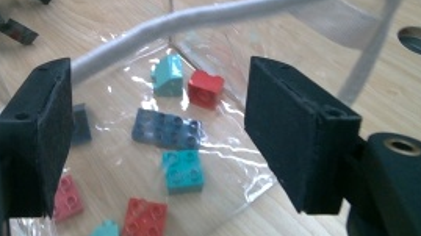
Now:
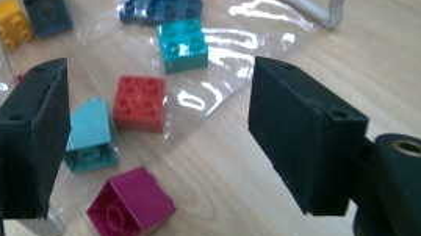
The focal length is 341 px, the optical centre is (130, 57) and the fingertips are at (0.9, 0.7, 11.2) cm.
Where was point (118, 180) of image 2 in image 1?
out of view
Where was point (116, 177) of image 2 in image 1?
out of view
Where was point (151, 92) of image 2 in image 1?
[154, 219]
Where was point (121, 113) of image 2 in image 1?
[129, 235]
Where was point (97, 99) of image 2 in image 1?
[111, 223]
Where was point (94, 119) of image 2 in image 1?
out of view
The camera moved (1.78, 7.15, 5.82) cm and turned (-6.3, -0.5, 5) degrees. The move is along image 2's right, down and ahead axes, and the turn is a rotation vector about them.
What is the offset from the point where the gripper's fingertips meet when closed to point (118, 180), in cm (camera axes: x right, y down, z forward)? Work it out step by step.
In image 1: out of view, so can't triangulate
Depth by eye ≈ 18.2 cm
Right of the camera = (x − centre x) × depth / focal length = (118 − 130) × 18.2 / 341 = -0.6 cm
Down from the camera = (y − centre y) × depth / focal length = (180 − 57) × 18.2 / 341 = 6.6 cm
From the fingertips = (right, down, depth) − fingertips = (-0.6, 6.6, 18.2) − (0.9, 0.7, 11.2) = (-1.5, 5.9, 7.0) cm
Between the fingers? no
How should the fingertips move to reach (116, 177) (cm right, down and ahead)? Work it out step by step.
In image 1: out of view, so can't triangulate
Depth by eye ≈ 18.3 cm
Right of the camera = (x − centre x) × depth / focal length = (116 − 130) × 18.3 / 341 = -0.8 cm
Down from the camera = (y − centre y) × depth / focal length = (177 − 57) × 18.3 / 341 = 6.4 cm
From the fingertips = (right, down, depth) − fingertips = (-0.8, 6.4, 18.3) − (0.9, 0.7, 11.2) = (-1.7, 5.7, 7.1) cm
Between the fingers? no
